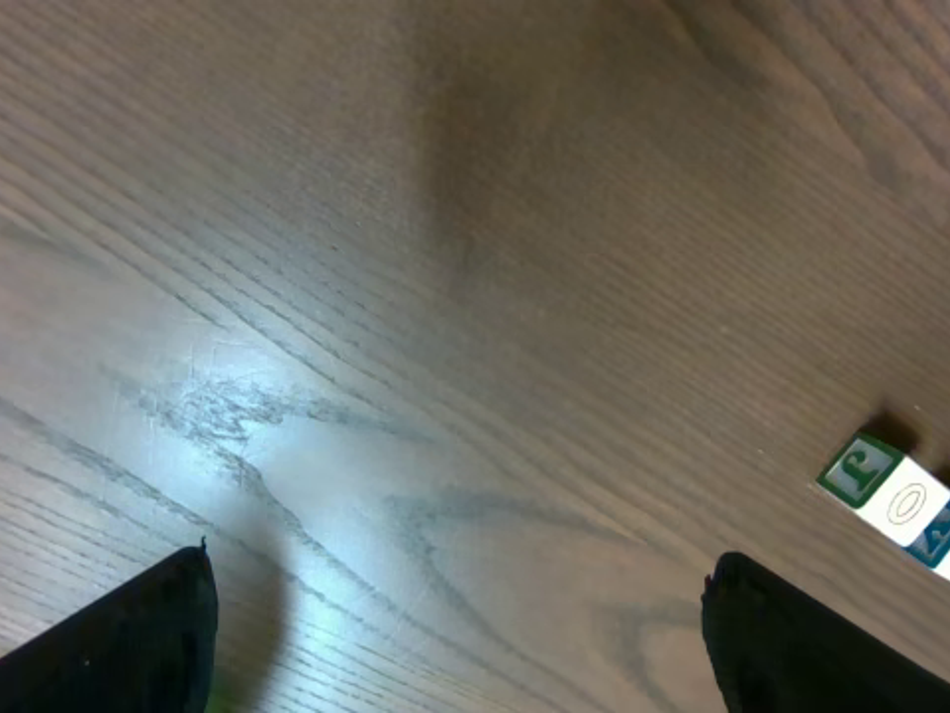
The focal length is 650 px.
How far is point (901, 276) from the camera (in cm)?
27.0
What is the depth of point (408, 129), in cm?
23.7
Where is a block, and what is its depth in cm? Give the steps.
Pixel: (877, 482)
Edges: (861, 518), (907, 458)
Size in the image = √((907 − 861)² + (518 − 458)²) = 76 px
Real size ≈ 3.0 cm
Depth = focal length × real size ÷ size in the image = 650 × 3.0 ÷ 76 = 25.7 cm
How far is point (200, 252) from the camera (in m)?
0.239
